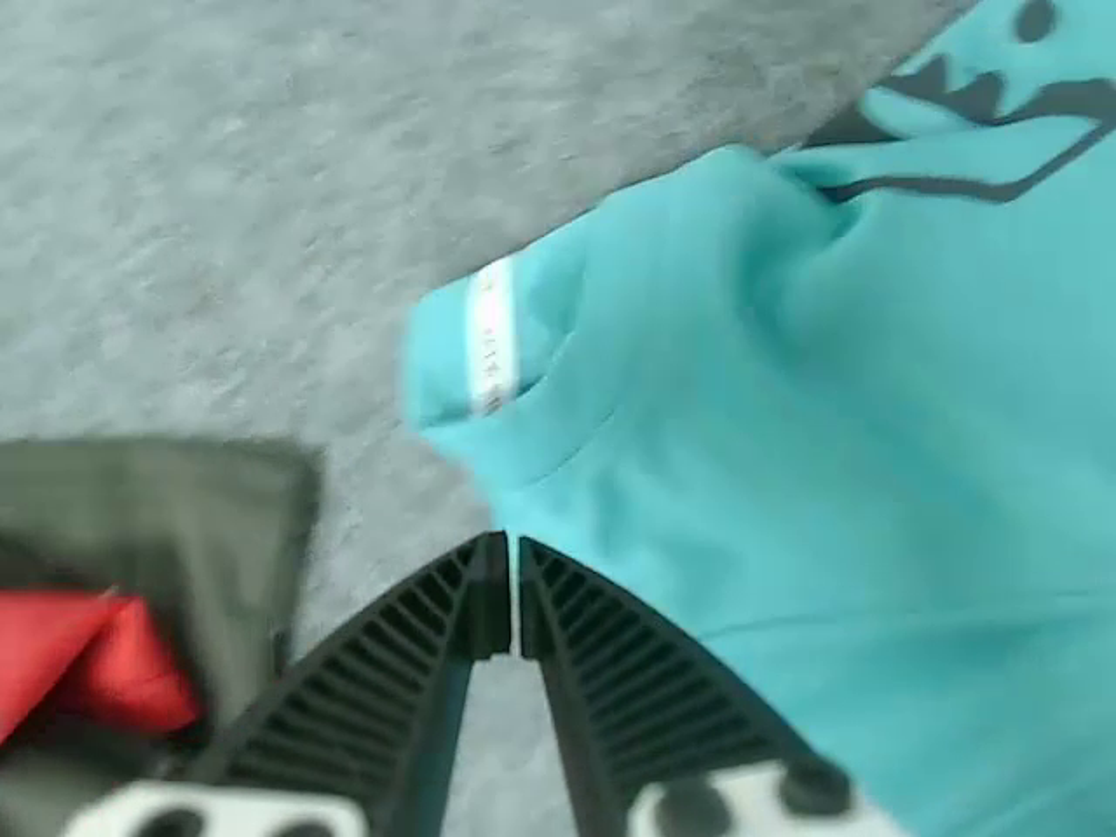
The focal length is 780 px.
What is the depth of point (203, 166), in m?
0.245
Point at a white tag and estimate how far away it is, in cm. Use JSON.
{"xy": [496, 342], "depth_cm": 20.3}
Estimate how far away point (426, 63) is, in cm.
23.2
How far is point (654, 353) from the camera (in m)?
0.197
